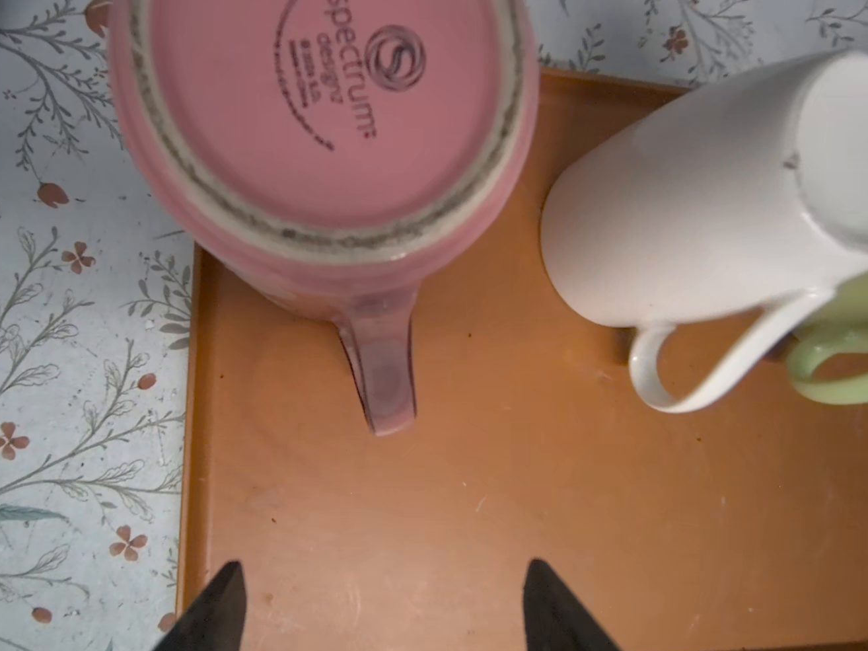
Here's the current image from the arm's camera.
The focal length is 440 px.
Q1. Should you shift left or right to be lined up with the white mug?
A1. right

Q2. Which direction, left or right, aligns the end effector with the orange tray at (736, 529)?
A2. right

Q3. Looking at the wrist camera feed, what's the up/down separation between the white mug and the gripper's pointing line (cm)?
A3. up 6.9 cm

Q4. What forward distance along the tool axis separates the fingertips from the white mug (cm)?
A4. about 5.7 cm

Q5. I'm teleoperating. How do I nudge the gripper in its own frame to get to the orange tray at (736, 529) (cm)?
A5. right 18.1 cm, down 9.8 cm, forward 9.7 cm

